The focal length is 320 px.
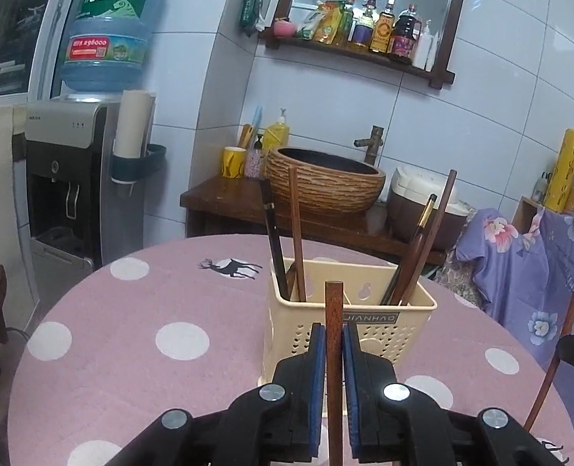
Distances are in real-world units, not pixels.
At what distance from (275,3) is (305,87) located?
1.313 feet

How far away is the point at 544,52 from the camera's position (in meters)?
0.881

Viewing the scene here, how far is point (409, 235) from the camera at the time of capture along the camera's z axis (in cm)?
81.9

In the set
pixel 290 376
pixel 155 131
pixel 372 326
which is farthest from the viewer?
pixel 155 131

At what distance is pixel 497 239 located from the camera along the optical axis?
2.544 feet

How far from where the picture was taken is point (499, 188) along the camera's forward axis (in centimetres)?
115.3

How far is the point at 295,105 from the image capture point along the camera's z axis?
1192mm

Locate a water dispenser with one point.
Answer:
[70,183]

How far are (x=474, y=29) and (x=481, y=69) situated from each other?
0.186m

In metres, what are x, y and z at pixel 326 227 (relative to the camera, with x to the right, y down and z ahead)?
(0.105, -0.015, 0.847)

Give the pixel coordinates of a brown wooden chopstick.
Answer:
(334, 307)

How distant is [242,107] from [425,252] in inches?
44.30

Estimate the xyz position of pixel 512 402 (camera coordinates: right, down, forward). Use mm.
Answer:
(311, 240, 315)

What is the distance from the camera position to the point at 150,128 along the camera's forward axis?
88.0 cm

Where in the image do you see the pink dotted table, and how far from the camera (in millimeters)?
[137, 400], 269 millimeters

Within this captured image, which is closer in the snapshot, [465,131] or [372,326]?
[372,326]

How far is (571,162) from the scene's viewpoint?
2.762 ft

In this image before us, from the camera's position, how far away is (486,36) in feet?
3.064

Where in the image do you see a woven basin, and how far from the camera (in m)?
(326, 183), 0.847 m

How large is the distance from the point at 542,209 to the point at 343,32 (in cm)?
104.4

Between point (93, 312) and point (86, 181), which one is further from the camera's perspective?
point (86, 181)
